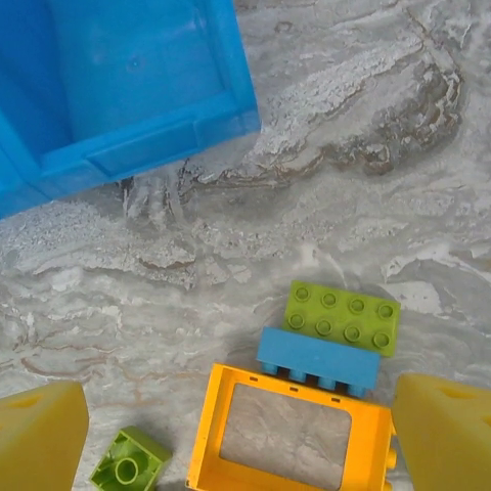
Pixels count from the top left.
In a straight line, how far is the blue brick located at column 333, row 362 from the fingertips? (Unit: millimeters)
approximately 132 millimeters
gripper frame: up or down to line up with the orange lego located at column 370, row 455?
down
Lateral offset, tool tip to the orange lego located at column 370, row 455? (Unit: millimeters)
right 75 millimeters
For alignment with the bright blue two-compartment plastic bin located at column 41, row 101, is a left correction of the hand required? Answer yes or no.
yes
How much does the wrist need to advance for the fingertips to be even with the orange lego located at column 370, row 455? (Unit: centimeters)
approximately 8.1 centimeters
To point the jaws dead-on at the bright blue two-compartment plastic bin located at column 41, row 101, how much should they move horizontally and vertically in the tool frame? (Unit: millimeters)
left 135 millimeters, up 45 millimeters
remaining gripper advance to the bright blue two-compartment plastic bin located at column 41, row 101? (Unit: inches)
approximately 8.9 inches
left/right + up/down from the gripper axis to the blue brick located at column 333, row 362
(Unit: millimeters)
right 52 millimeters, down 74 millimeters
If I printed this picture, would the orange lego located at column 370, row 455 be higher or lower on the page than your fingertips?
lower
